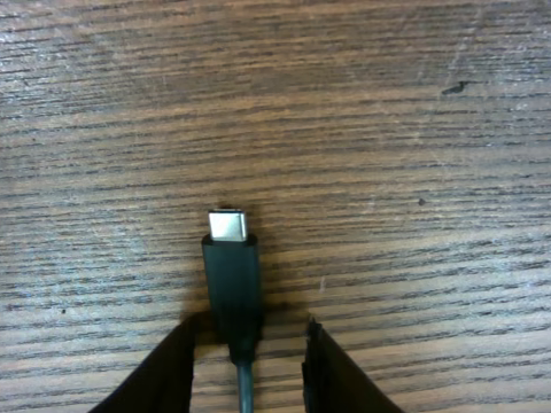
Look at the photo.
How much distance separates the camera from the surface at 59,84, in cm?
About 7.0cm.
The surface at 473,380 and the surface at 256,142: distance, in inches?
Approximately 3.4in.
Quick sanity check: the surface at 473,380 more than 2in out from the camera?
yes
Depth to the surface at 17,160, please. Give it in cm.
That's 7.5cm.
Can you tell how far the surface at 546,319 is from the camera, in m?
I'd say 0.097m.
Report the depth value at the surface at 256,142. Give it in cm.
That's 7.7cm.
